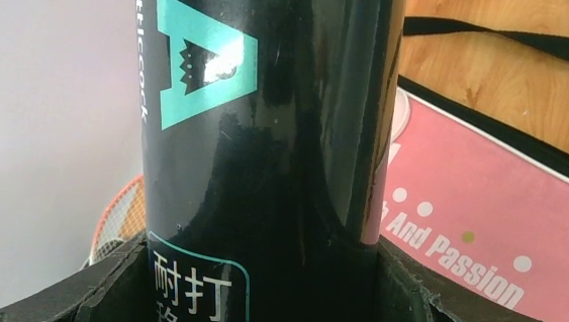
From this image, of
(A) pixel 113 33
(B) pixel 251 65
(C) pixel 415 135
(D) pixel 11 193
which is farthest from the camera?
(A) pixel 113 33

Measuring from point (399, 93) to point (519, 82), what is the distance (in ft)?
0.30

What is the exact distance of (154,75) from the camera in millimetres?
95

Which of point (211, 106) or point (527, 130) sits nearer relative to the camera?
point (211, 106)

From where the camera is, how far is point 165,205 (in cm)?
9.7

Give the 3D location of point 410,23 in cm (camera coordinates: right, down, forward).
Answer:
(12.0, -13.1, 42.9)

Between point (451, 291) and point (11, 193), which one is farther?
point (11, 193)

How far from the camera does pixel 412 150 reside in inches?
14.01

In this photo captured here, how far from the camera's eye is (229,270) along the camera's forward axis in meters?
0.09

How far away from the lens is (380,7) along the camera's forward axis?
0.304 ft

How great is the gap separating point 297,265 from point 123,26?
0.69 meters

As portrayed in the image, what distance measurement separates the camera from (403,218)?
0.34 meters

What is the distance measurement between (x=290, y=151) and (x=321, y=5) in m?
0.03

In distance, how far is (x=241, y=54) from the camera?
86 millimetres

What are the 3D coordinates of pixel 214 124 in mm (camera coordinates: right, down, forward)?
(-14, -7, 89)

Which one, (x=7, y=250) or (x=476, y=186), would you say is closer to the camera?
(x=476, y=186)

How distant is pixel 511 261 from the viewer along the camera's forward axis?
27.5 cm

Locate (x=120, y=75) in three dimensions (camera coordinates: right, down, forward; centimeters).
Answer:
(-26.2, -13.7, 69.4)

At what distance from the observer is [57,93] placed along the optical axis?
2.074 feet

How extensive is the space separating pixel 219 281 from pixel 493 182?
0.867ft

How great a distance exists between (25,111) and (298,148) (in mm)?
640

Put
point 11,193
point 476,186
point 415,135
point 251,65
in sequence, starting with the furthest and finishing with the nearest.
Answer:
point 11,193 > point 415,135 > point 476,186 > point 251,65

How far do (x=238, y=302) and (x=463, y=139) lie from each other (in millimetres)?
284
